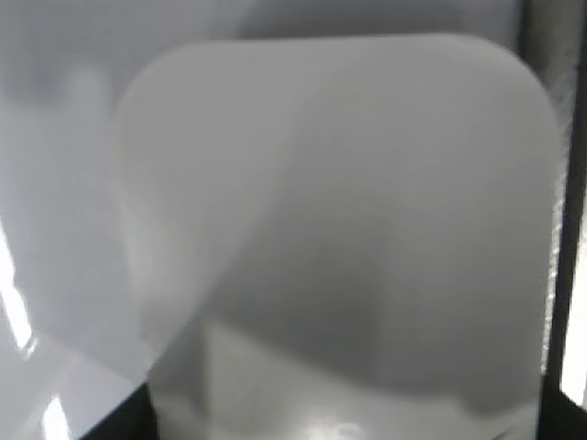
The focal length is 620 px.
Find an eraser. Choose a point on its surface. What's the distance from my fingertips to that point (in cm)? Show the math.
Where the fingertips would meet: at (345, 408), depth ~ 12.1 cm
Eraser: at (336, 250), depth ~ 8.6 cm
Ahead = object depth - fingertip depth = 8.6 - 12.1 = -3.5 cm
Right of the fingertips ~ -0.1 cm
Down from the fingertips ~ -2.9 cm
Total distance = sqrt(ahead**2 + right**2 + down**2) = sqrt((-3.5)**2 + (-0.1)**2 + (-2.9)**2) = 4.5 cm
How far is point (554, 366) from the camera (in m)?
0.13
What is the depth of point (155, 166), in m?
0.08
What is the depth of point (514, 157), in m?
0.08
